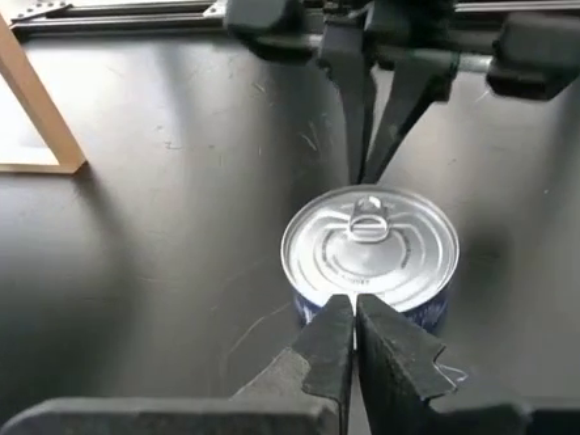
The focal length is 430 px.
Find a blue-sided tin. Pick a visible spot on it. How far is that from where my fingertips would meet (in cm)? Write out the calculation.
Where the fingertips would meet: at (354, 311), depth ≈ 11.0 cm
Blue-sided tin: at (371, 244), depth ≈ 20.4 cm
Ahead = object depth - fingertip depth = 20.4 - 11.0 = 9.4 cm
Right of the fingertips ≈ 1.7 cm
Down from the fingertips ≈ -1.6 cm
Straight-line distance = √(ahead² + right² + down²) = √(9.4² + 1.7² + (-1.6)²) = 9.7 cm
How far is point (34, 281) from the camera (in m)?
0.260
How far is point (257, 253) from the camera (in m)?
0.256
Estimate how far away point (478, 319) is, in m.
0.210
